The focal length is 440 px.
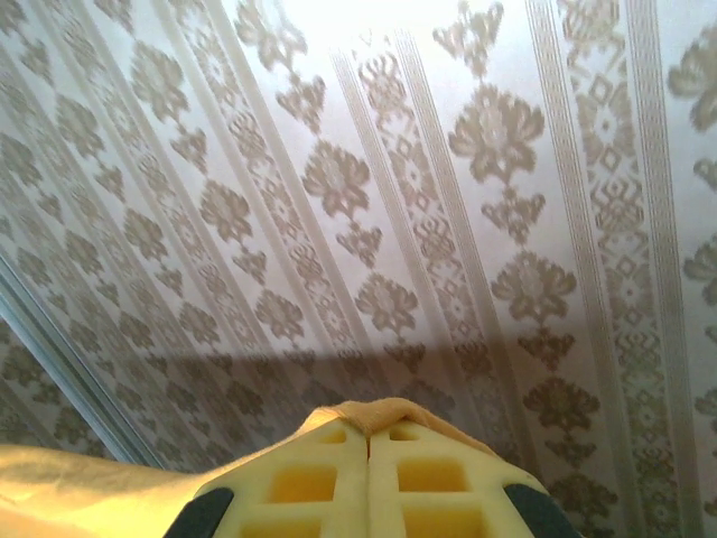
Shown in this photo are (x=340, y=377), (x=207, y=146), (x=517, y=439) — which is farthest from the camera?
(x=340, y=377)

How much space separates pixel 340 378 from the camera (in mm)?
528

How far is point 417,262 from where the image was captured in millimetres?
403

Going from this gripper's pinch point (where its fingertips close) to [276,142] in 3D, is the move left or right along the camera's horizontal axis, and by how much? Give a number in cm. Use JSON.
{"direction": "left", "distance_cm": 7.8}

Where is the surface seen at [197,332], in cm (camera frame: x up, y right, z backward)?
(-8.6, -22.2, -59.1)

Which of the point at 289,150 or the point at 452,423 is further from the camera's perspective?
the point at 452,423

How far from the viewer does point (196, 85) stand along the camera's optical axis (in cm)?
39.5

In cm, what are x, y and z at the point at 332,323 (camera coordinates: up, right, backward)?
(-6.0, -3.3, -48.5)

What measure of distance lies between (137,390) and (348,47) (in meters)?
0.680

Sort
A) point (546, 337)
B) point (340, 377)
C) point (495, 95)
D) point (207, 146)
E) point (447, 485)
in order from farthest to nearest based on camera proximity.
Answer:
point (340, 377) > point (207, 146) > point (546, 337) > point (495, 95) > point (447, 485)

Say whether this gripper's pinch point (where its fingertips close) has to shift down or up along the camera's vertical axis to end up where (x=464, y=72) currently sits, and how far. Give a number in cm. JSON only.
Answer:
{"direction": "up", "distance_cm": 17.4}

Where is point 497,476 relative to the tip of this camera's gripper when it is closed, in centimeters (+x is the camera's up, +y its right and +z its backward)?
(0.4, 1.9, 2.8)

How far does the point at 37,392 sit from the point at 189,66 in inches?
25.63

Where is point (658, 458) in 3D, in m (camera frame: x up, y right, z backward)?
(-0.181, 0.282, -0.412)

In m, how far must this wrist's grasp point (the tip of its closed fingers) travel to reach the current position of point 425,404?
0.424

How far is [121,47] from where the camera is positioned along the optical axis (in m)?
0.405

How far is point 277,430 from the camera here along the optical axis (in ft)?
2.106

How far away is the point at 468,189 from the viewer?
350mm

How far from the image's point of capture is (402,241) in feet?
1.304

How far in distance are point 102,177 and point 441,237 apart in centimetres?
40.1

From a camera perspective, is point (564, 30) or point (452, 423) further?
point (452, 423)

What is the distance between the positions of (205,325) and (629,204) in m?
0.494

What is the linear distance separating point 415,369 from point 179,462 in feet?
1.974

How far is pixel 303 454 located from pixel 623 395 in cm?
41.1

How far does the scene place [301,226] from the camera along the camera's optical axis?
43.2 centimetres

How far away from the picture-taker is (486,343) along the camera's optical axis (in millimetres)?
421

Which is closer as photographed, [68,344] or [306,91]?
[306,91]
